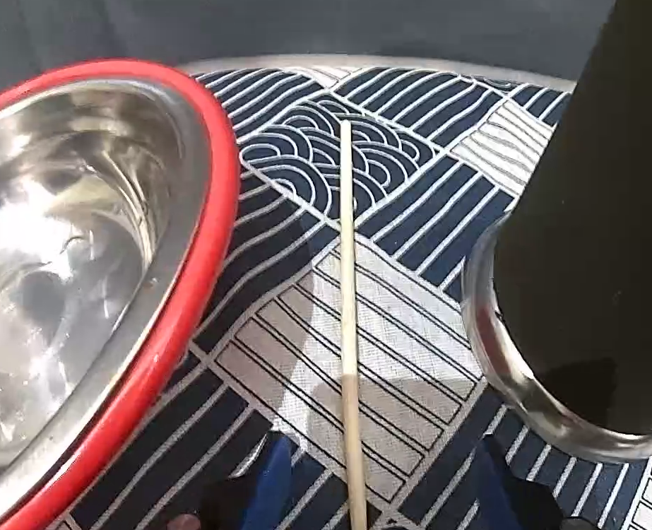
Prompt: Which one is closer to the lens, the point at [241, 71] or the point at [460, 336], in this image?
1) the point at [460, 336]
2) the point at [241, 71]
Response: 1

Prompt: Depth of the point at [584, 439] from the viewer?
1) 3.7cm
2) 11.5cm
3) 6.5cm
Response: 2

Prompt: Which sits further from the lens, the point at [588, 408] or the point at [480, 307]?
1) the point at [480, 307]
2) the point at [588, 408]
Response: 1

Prompt: Let me know the depth of the point at [85, 142].
1) 13.4cm
2) 25.6cm
3) 7.0cm
Response: 1

